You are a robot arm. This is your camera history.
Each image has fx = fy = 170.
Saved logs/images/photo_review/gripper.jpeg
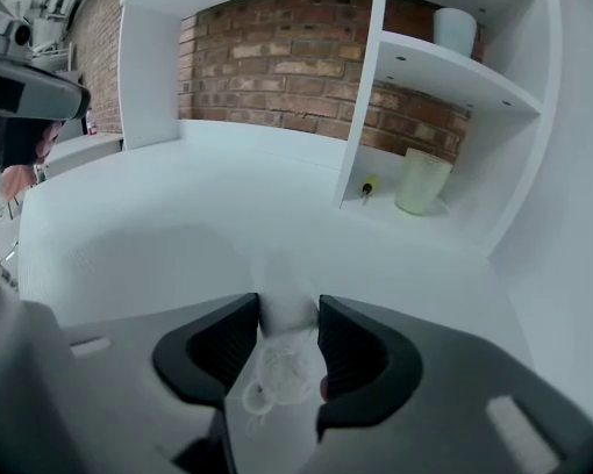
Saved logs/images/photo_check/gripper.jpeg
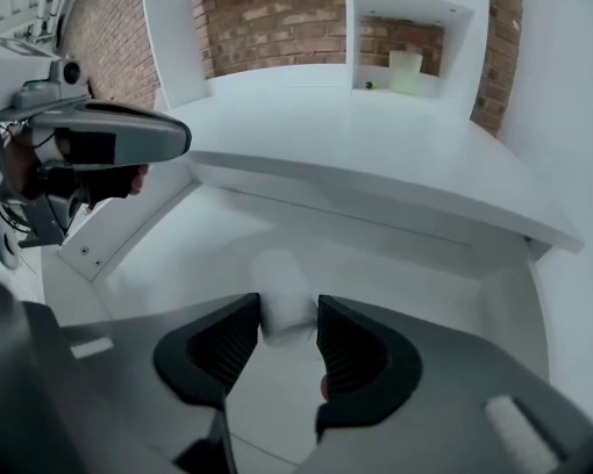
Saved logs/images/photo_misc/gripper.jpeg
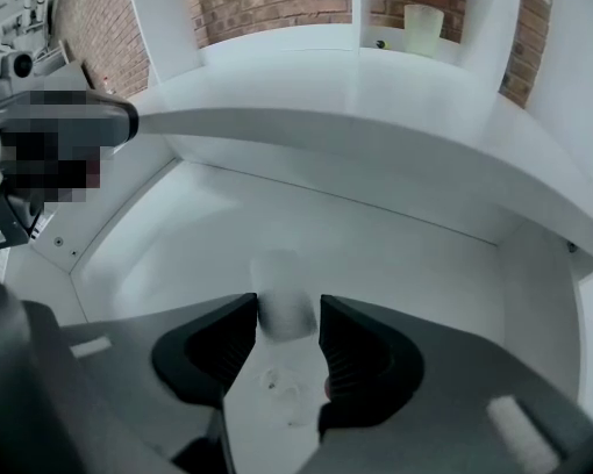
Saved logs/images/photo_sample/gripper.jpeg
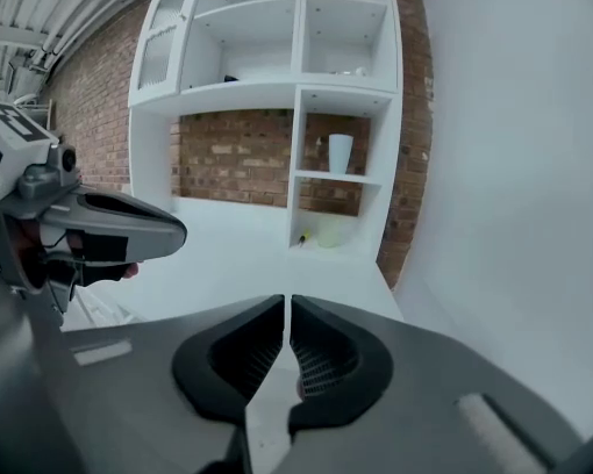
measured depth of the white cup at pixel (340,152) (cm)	51.0
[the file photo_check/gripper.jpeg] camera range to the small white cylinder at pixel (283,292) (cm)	10.8
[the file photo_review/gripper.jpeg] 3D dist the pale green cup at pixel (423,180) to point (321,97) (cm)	40.2
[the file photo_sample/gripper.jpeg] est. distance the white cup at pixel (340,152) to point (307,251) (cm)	33.7
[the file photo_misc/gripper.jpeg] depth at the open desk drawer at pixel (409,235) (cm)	16.0
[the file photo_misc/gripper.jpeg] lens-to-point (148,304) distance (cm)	14.1
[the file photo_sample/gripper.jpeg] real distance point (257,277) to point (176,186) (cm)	84.0
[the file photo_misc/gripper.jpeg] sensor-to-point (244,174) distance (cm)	22.8
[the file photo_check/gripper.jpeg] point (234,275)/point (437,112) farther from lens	point (437,112)
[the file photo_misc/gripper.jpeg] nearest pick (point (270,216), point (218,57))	point (270,216)
